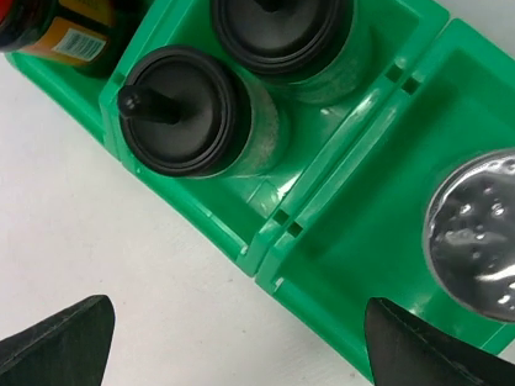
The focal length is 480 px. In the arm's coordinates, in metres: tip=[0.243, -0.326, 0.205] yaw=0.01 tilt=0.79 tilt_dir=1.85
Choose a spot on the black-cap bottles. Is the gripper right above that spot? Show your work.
Black-cap bottles: at (175, 110)
Where the gripper would land: (319, 243)
Error right in the picture ≈ -0.050 m
Error up in the picture ≈ 0.071 m
Picture right, in the arm's axes = (cos(yaw), sin(yaw)) = (cos(0.01), sin(0.01)) = (1.000, 0.010)
Picture up, in the arm's axes = (-sin(yaw), cos(yaw)) = (-0.010, 1.000)
Move = error right × picture right + error up × picture up = -0.050 × (1.000, 0.010) + 0.071 × (-0.010, 1.000) = (-0.051, 0.070) m
New position = tip + move = (0.243, -0.326) + (-0.051, 0.070) = (0.192, -0.256) m
Length of the move = √((-0.051)² + 0.070²) = 0.087 m
Lined up (within 0.02 m)? 0.087 ≥ 0.02, so no
